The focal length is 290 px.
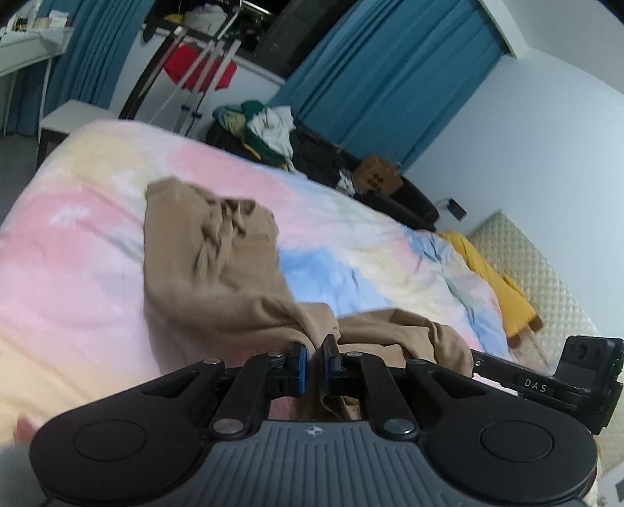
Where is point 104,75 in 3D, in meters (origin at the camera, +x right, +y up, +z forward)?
(-1.214, 1.152, 1.067)

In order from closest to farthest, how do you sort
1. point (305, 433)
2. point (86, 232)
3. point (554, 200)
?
point (305, 433) < point (86, 232) < point (554, 200)

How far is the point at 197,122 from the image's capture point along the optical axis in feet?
3.805

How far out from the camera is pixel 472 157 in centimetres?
188.7

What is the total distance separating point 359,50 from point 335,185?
0.991 metres

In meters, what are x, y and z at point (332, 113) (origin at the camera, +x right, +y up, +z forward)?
(0.144, 1.131, 1.856)

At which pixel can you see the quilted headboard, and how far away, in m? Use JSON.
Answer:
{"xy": [546, 281], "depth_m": 1.210}

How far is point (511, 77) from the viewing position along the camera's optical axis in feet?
5.097

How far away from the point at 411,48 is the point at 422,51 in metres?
0.094

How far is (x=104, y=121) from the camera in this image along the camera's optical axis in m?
0.528

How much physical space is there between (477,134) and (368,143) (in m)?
0.909

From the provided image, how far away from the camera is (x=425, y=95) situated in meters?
1.876

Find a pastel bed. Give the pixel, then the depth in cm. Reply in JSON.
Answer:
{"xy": [70, 281], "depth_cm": 27.9}

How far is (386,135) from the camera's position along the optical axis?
6.905ft

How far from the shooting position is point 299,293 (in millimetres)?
568

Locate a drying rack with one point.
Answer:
[191,74]

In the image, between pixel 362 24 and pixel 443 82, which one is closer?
pixel 362 24

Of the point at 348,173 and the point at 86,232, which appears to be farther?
the point at 348,173

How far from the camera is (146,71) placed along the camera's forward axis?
77.0cm

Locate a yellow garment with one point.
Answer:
(491,281)

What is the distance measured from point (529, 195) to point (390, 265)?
53.89 inches
